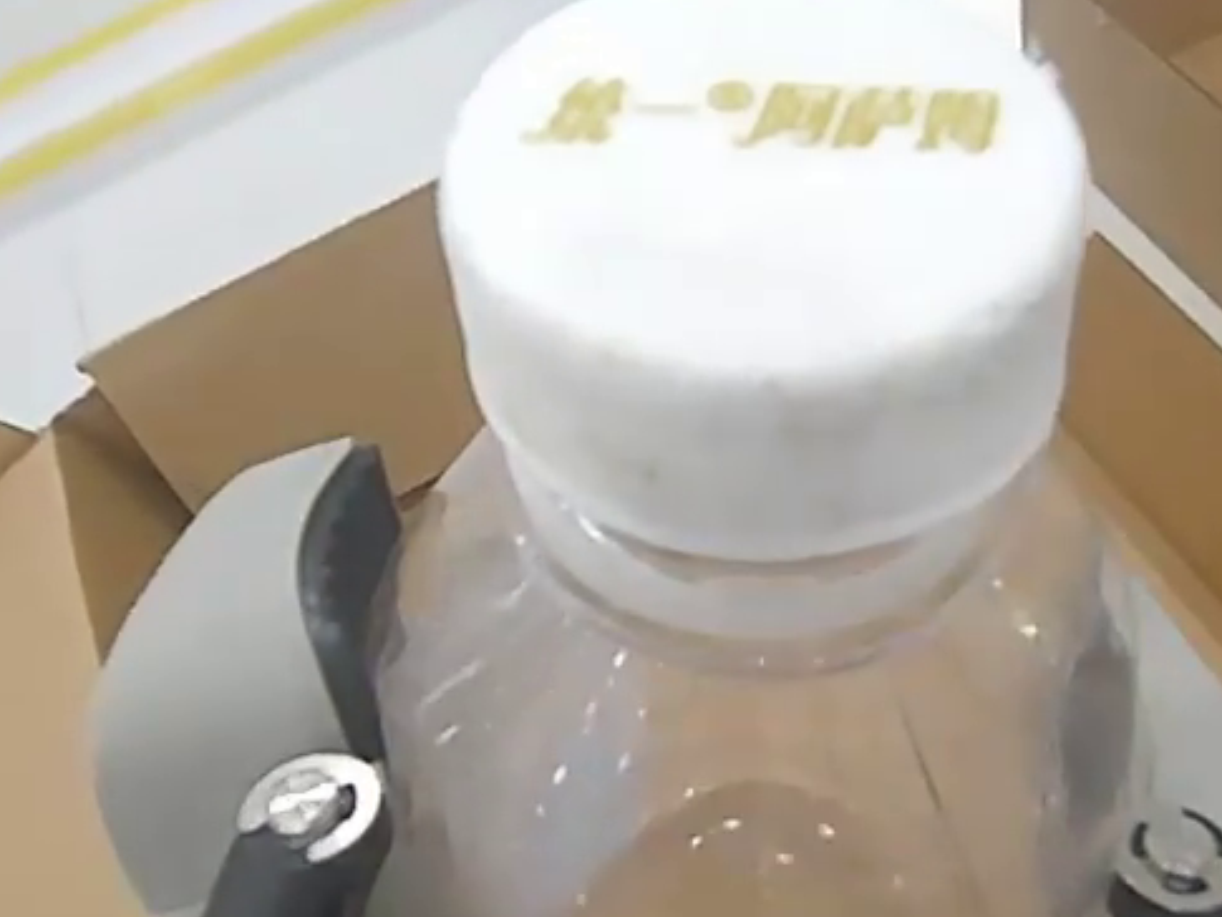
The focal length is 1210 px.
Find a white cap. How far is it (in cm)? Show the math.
Position in the image: (769, 227)
Edges: (449, 264), (1077, 264)
Size in the image = 1077 - 449 = 628 px
Actual size ~ 3.5 cm
Distance = focal length * actual size / size in the image = 1210 * 3.5 / 628 = 6.7 cm
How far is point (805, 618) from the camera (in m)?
0.079
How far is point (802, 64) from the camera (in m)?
0.074
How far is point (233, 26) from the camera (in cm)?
202.9
